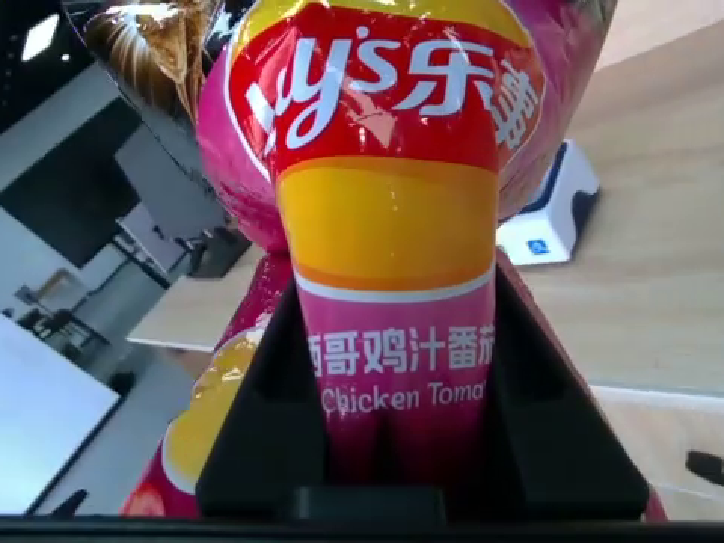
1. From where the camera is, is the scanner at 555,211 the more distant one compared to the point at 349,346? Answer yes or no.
yes
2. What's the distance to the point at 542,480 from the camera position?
6.4 cm
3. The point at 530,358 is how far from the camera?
8.3 cm
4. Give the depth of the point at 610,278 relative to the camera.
41.3 cm
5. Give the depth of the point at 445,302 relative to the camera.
6.8 cm
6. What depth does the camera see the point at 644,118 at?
53.1 cm
